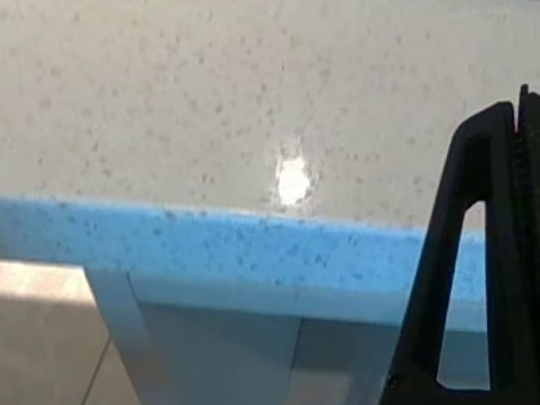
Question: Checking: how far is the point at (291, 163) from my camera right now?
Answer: 31.0 centimetres

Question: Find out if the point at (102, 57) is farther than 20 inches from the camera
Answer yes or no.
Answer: no

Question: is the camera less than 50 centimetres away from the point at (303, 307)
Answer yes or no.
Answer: yes

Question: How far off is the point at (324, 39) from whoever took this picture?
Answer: 35.6 centimetres

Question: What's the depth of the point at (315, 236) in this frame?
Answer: 29.3 centimetres

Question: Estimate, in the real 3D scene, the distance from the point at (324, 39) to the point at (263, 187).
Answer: 8.6 centimetres

